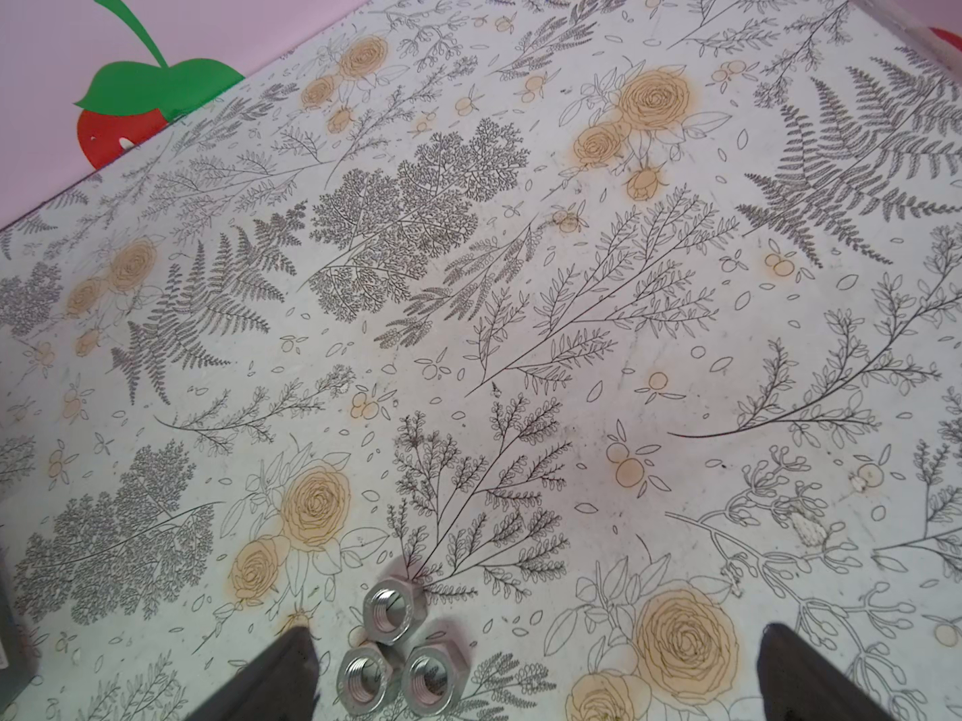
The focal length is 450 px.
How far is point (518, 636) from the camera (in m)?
0.19
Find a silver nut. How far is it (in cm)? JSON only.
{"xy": [435, 676], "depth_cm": 19.1}
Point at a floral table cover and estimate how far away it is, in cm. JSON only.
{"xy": [606, 313], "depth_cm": 23.1}
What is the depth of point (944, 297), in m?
0.20
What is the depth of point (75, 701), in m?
0.23
